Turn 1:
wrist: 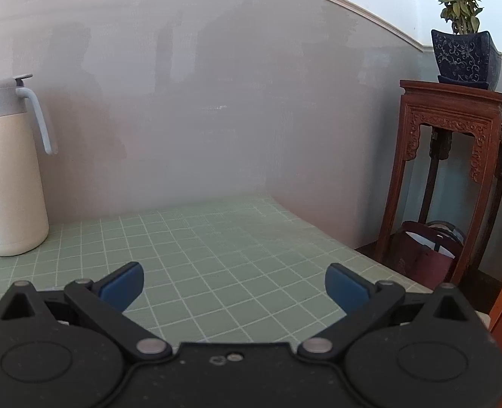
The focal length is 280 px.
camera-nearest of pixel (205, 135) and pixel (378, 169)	pixel (205, 135)
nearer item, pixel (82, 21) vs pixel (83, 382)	pixel (83, 382)
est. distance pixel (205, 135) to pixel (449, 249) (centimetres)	79
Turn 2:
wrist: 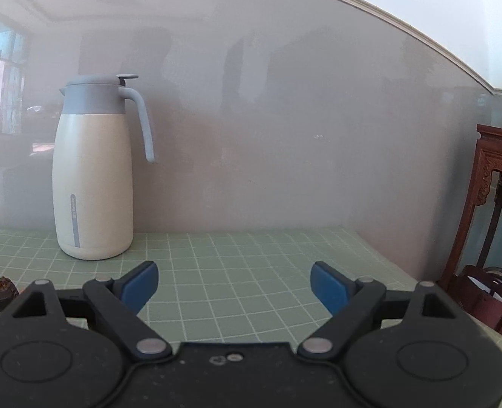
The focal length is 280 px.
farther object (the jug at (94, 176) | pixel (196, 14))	pixel (196, 14)
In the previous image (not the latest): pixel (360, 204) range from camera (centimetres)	88
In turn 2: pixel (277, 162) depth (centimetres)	54
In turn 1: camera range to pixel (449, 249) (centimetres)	71
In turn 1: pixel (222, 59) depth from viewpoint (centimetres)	51
